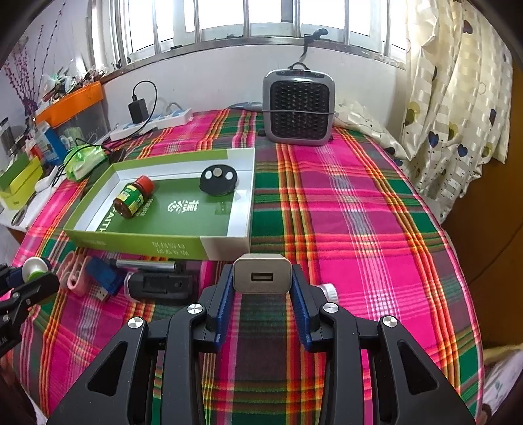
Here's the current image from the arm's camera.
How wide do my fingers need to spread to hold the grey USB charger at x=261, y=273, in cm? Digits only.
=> 2.3
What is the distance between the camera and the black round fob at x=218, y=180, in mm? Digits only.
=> 236
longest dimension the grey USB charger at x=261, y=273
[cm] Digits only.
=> 3.3
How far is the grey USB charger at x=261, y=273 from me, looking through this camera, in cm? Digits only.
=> 10.9
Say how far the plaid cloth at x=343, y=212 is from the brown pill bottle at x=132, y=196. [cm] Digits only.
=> 25.0
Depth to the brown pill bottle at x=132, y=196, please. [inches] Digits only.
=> 8.2
